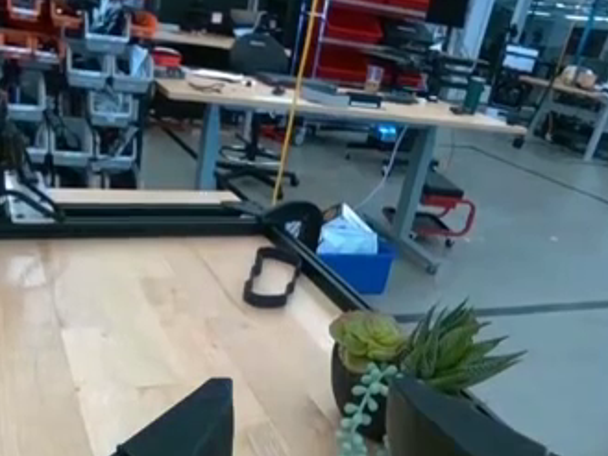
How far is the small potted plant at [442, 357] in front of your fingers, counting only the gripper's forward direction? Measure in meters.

0.288 meters

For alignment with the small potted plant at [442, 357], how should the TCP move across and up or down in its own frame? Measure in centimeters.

12.5 centimeters right; 13.2 centimeters down

